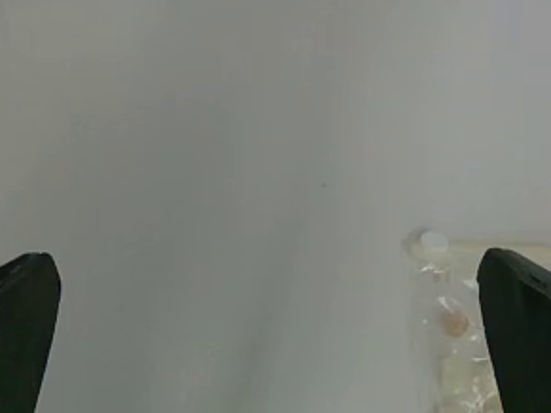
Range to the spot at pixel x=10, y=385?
About 124 millimeters.
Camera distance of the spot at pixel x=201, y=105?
About 418 millimeters.
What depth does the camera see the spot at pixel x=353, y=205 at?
About 418 millimeters.
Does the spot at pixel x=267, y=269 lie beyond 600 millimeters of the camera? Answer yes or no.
No.
